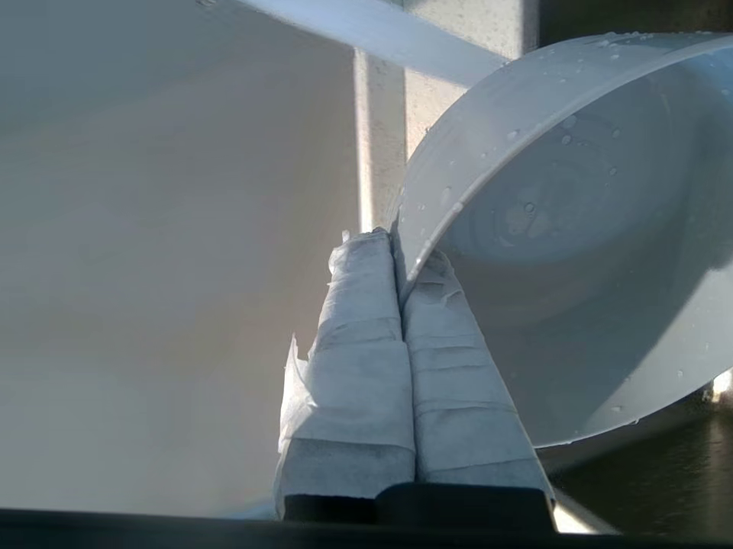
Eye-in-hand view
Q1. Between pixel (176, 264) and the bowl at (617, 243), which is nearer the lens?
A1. The bowl at (617, 243) is nearer.

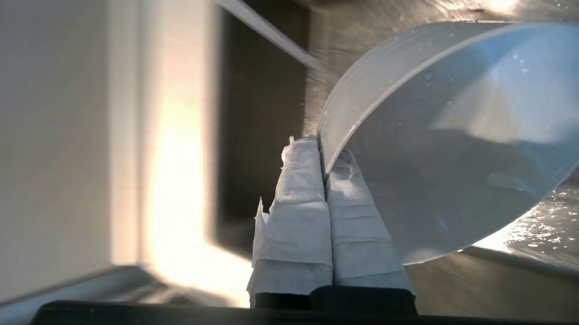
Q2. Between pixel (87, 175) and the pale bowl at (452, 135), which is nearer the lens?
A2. The pale bowl at (452, 135) is nearer.

